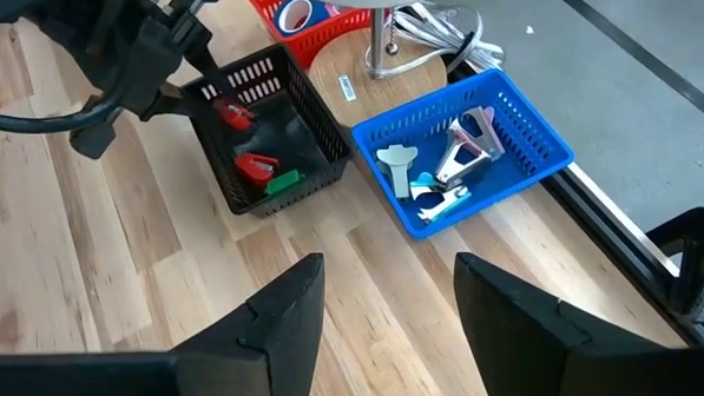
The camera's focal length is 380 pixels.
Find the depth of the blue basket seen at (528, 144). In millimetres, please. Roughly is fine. 342 millimeters
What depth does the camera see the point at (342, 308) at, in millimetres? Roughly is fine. 320 millimeters
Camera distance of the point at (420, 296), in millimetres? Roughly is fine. 320 millimeters
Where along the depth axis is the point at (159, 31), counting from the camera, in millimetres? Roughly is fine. 238 millimeters
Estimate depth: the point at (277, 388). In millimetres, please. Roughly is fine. 64 millimeters
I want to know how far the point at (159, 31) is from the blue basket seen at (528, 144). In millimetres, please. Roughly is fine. 303 millimeters
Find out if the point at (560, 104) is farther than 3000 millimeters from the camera no
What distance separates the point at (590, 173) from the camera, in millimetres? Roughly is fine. 1286 millimeters
